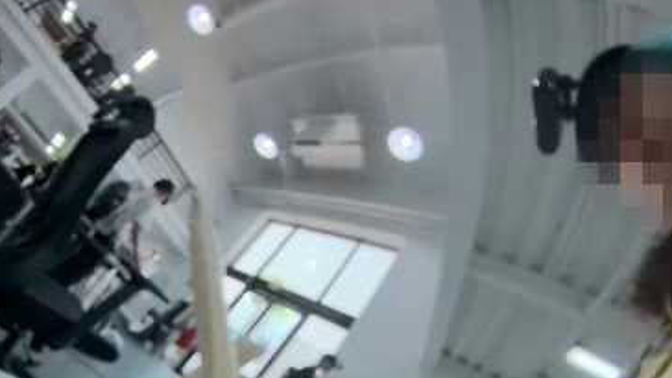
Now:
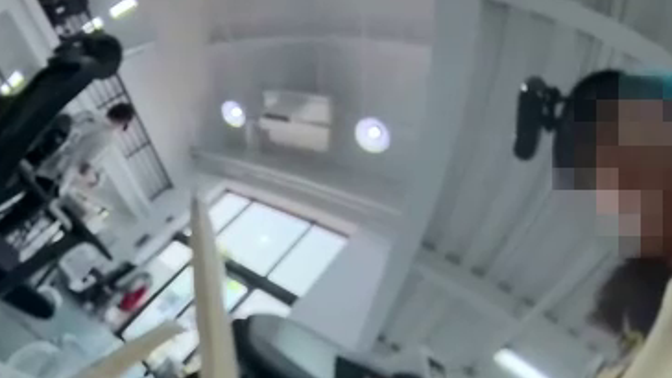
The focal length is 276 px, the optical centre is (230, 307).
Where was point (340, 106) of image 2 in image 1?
[368, 121]
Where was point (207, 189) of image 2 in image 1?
[249, 221]
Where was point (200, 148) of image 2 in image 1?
[239, 183]
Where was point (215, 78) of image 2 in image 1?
[242, 114]
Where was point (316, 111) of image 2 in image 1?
[345, 130]
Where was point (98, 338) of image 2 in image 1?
[160, 375]
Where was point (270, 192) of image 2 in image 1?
[313, 217]
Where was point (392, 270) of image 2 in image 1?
[447, 279]
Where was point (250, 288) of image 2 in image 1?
[304, 314]
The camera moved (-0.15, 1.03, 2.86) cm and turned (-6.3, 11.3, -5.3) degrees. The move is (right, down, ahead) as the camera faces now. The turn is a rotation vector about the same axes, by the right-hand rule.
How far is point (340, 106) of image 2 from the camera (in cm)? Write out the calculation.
Same point in image 1: (368, 121)
Lens distortion: too large to triangulate
Estimated depth ≈ 414.9 cm
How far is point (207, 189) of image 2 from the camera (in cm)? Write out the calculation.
Same point in image 1: (249, 221)
Lens distortion: small
Corrected for the turn = (249, 221) rotated by (6.3, -11.3, 5.3) degrees = (204, 186)
Parallax in x = 204 - 207 = -3 px, too small to triangulate
Estimated depth ≈ 612.8 cm
